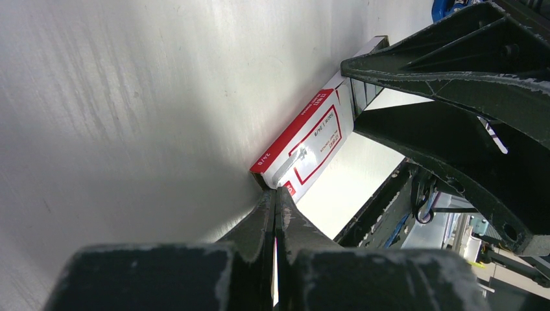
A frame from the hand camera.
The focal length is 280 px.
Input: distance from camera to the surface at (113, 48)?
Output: I'd say 8.1 centimetres.
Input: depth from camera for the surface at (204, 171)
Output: Its depth is about 11.6 centimetres.
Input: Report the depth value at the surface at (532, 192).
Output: Approximately 12.9 centimetres.
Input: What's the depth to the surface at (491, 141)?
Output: Estimated at 15.3 centimetres.
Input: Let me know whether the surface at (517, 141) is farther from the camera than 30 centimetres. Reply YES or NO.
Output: NO
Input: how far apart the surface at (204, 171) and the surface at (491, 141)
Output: I'd say 15.3 centimetres.
